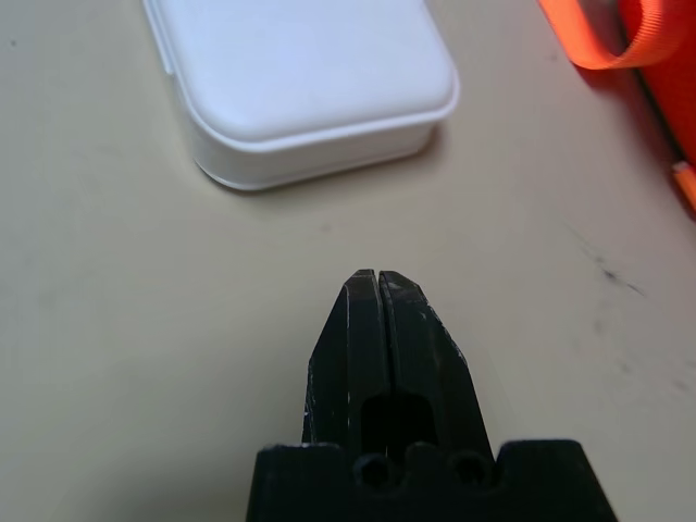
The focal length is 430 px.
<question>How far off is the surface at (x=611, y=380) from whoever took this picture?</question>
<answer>~16.1 cm.</answer>
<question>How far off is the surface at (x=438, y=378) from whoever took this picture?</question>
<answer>~8.1 cm.</answer>
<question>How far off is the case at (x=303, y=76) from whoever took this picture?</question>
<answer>~12.6 cm.</answer>
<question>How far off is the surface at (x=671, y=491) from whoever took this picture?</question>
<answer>~15.3 cm.</answer>
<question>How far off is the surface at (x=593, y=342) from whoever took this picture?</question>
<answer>~16.4 cm.</answer>
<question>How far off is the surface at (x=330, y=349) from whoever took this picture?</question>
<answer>~9.1 cm.</answer>
